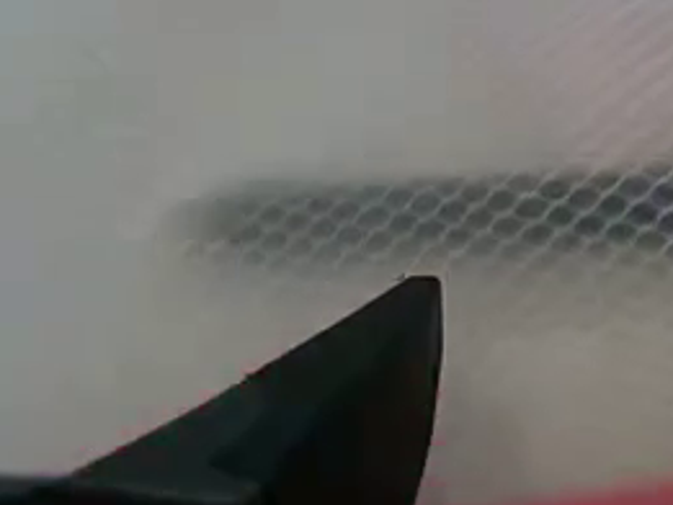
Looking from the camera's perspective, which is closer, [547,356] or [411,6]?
[547,356]

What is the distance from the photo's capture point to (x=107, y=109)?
0.189 metres

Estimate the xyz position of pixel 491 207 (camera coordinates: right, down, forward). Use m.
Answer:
(0.027, -0.008, 0.142)

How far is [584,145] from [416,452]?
0.069 meters

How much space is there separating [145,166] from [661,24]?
105 mm

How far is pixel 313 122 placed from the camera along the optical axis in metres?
0.167

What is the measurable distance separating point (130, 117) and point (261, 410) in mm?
125

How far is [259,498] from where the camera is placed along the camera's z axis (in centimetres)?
5.9

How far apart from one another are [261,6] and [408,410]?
12.5cm

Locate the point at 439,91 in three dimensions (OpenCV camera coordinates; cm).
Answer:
(2.0, -3.1, 15.9)

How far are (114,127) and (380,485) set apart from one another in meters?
0.124

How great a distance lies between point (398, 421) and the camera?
8.7 cm

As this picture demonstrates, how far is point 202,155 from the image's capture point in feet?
0.568

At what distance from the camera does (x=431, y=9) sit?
0.171 meters

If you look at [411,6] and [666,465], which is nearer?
[666,465]

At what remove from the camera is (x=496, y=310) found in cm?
13.4

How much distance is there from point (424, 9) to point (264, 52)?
3.6cm

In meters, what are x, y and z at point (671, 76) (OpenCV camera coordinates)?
(0.060, -0.032, 0.140)

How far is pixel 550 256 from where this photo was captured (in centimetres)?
13.4

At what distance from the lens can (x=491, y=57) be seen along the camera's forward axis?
6.24 inches
